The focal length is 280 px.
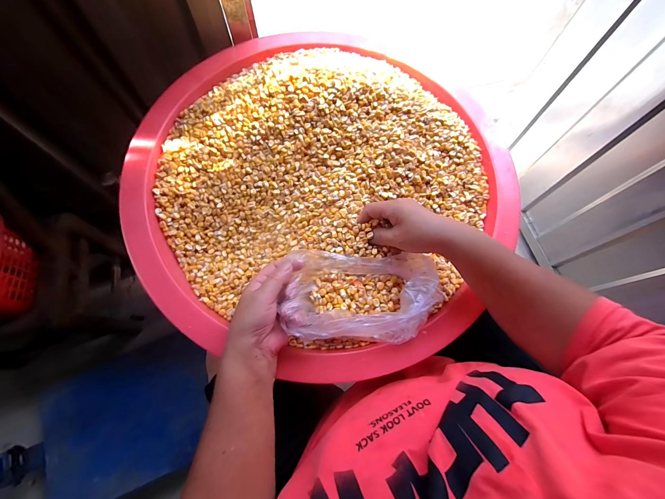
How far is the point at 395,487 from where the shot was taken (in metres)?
0.231

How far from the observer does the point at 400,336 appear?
358mm

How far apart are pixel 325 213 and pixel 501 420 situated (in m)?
0.312

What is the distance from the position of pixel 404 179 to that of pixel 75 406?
85.7 cm

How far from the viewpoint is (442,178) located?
1.525 feet

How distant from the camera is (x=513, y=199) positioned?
440mm

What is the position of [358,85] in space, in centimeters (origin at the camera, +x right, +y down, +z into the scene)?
(4.2, -26.5, 45.3)

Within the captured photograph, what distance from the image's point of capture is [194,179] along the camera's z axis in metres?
0.444

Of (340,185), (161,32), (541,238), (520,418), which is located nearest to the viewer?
(520,418)

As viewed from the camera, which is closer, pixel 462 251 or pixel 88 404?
pixel 462 251

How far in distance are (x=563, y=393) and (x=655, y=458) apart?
0.250 ft

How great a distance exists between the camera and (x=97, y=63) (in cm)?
52.7

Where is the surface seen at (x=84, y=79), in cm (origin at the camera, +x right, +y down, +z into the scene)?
(-47.1, -32.4, 53.7)

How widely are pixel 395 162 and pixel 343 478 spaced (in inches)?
15.97

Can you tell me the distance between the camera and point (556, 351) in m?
0.302

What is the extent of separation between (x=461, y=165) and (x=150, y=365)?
0.845 m

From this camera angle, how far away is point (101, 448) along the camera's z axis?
24.31 inches

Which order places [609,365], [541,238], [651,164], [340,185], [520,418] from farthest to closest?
[541,238] > [651,164] > [340,185] > [609,365] > [520,418]

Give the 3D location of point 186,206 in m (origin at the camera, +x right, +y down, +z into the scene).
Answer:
(-0.227, -0.068, 0.439)

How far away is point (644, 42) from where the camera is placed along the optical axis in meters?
0.527

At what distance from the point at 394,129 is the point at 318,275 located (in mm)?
265

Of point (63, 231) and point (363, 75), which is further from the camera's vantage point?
point (63, 231)
